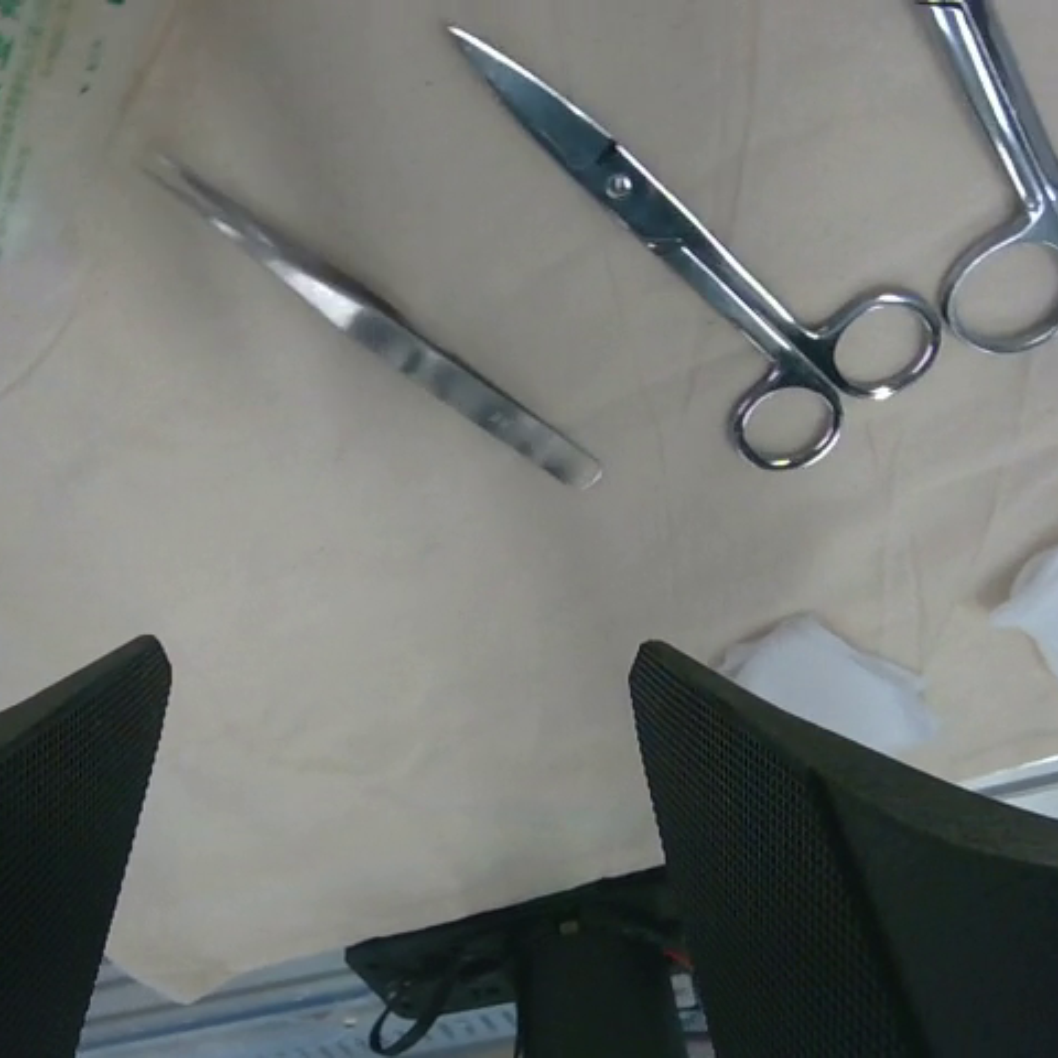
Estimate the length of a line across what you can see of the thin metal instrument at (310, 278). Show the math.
Actual span ≈ 12.9 cm
Edge pixels: (155, 166), (594, 483)
Span in the image = √((594 − 155)² + (483 − 166)²) = 541 px
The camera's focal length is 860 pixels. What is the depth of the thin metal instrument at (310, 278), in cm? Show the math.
Distance = focal length × actual span / span in the image = 860 × 12.9 / 541 = 20.5 cm
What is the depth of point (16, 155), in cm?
15.0
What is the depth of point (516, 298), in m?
0.20
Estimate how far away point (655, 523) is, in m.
0.23
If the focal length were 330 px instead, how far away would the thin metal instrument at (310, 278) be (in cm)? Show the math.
Distance = focal length × actual span / span in the image = 330 × 12.9 / 541 = 7.9 cm
